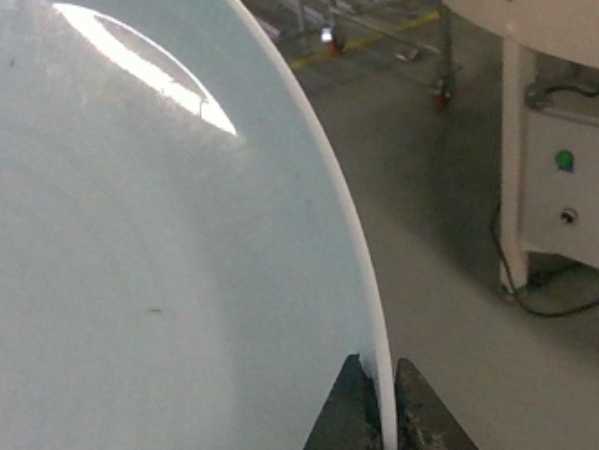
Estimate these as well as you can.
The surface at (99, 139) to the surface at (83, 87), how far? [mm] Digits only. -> 10
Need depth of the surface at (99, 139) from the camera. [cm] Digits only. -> 12.4
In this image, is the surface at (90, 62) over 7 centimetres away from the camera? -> Yes
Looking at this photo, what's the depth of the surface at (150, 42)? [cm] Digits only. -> 12.1
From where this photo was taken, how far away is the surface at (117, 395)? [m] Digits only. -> 0.120
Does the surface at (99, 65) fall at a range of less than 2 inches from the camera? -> No
